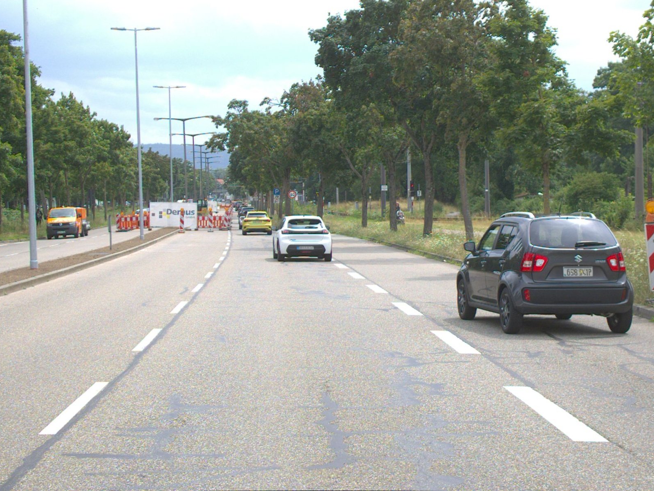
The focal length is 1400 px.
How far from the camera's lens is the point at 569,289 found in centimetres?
1718

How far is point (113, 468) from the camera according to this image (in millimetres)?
8567

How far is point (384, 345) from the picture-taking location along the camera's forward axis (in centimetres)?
1658

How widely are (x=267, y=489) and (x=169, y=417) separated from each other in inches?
111

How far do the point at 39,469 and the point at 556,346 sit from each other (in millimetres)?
9359

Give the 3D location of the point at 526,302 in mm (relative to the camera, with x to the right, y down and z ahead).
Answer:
(2551, 730, 17963)

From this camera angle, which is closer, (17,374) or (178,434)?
(178,434)

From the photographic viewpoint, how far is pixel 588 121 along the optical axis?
36324mm

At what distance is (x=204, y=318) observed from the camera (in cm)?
2038

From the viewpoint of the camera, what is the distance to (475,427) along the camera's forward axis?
10391 millimetres

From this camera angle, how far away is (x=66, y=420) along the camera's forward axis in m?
10.5

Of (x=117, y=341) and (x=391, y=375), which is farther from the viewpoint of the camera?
(x=117, y=341)

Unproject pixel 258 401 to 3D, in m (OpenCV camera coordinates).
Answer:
(-0.58, 1.29, 11.73)

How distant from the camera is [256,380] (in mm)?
13102

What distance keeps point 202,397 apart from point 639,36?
50.2ft

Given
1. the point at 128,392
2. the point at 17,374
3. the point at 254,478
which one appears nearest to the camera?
the point at 254,478

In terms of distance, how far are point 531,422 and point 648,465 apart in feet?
5.45

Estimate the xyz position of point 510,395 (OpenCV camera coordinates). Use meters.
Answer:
(1.60, 1.30, 12.21)

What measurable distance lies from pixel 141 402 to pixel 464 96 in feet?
120

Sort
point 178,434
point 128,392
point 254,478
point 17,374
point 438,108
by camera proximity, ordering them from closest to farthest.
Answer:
point 254,478 < point 178,434 < point 128,392 < point 17,374 < point 438,108

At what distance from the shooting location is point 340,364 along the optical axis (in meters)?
14.5

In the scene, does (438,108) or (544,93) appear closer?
(544,93)

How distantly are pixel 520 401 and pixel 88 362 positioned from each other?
192 inches
